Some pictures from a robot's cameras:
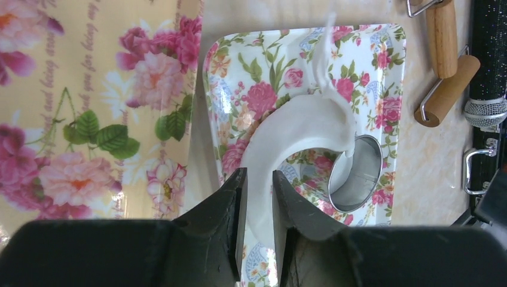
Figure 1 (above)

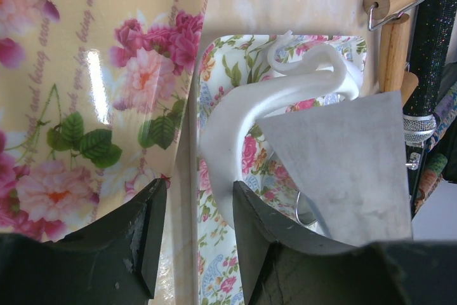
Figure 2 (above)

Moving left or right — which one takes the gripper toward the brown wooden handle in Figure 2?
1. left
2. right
2
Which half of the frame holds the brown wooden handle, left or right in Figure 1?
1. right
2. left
1
